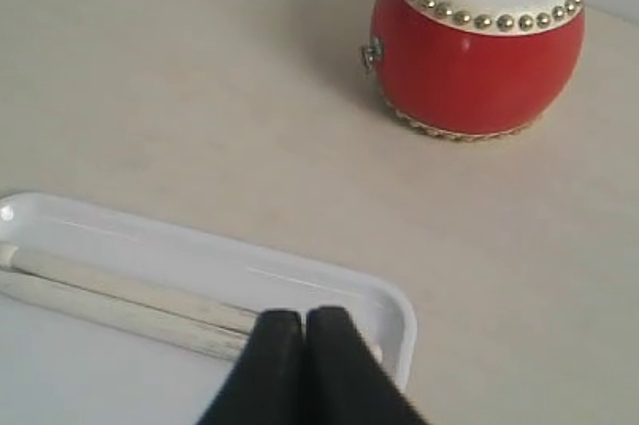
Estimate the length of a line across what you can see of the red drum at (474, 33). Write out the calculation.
Actual size ≈ 13.5 cm
Edge pixels: (376, 0), (573, 66)
Size in pixels = √((573 - 376)² + (66 - 0)²) = 208 px
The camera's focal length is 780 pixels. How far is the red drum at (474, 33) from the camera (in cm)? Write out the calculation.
Depth = focal length × actual size / size in pixels = 780 × 13.5 / 208 = 50.6 cm
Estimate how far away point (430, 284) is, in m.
0.450
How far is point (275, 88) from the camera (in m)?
0.574
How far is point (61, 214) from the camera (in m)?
0.474
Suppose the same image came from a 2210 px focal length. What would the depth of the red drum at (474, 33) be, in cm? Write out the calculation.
Depth = focal length × actual size / size in pixels = 2210 × 13.5 / 208 = 143.4 cm
